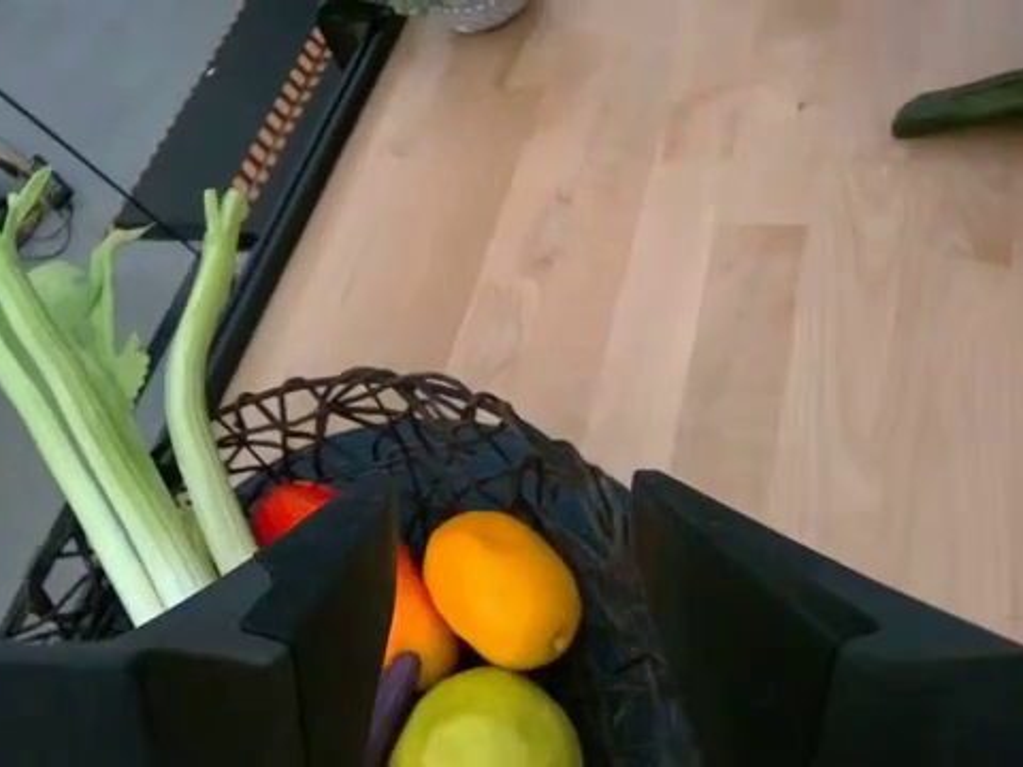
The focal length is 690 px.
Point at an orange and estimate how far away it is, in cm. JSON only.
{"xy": [497, 576], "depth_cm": 28.2}
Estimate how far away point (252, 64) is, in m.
2.315
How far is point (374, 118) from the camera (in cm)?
57.0
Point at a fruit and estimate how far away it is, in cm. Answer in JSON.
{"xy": [489, 723], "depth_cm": 25.4}
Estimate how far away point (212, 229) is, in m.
0.329
